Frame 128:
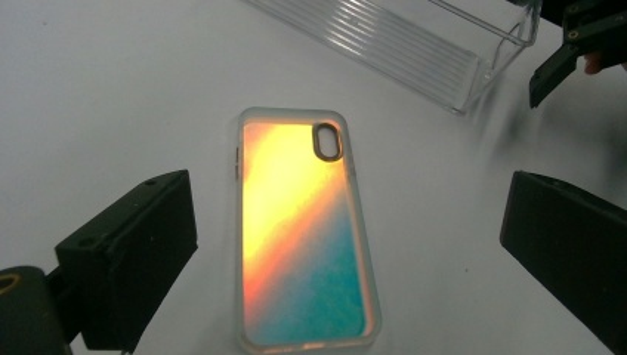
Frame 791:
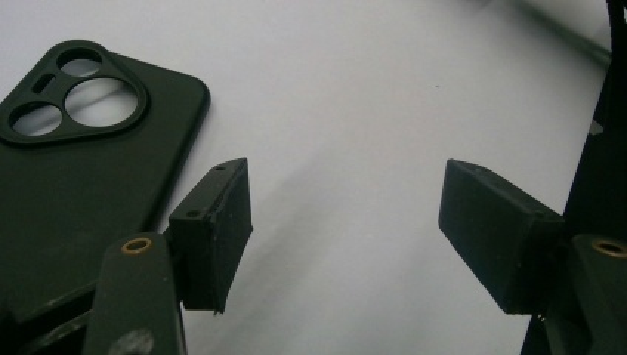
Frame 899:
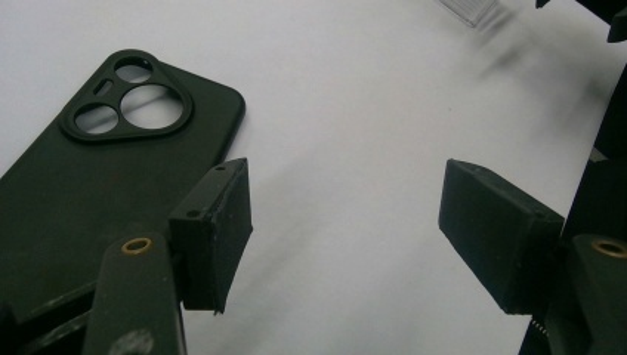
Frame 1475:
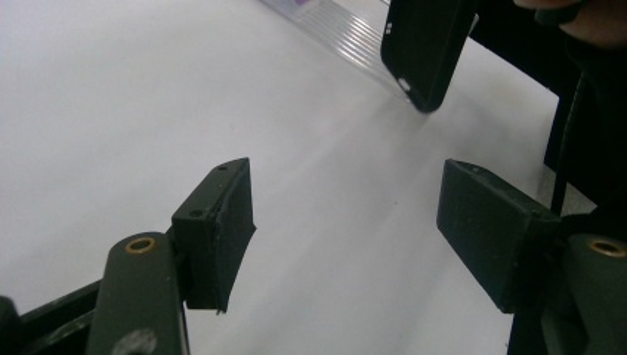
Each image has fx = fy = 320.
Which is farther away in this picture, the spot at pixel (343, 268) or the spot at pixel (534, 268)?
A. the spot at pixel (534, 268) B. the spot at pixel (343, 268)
B.
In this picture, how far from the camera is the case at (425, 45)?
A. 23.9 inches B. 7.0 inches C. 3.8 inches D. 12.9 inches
B.
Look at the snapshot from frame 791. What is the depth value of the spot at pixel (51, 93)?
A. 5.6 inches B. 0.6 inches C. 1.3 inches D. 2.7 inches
A.
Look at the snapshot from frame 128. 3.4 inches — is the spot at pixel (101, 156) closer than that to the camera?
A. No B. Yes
A.
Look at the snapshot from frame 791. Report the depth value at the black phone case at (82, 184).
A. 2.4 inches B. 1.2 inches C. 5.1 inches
C.
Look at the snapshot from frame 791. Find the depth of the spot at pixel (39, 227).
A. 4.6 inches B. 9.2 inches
A.
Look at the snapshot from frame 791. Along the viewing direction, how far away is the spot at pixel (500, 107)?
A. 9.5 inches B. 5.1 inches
A.
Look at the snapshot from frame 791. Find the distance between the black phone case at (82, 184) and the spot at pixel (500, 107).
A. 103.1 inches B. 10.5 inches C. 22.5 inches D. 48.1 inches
B.
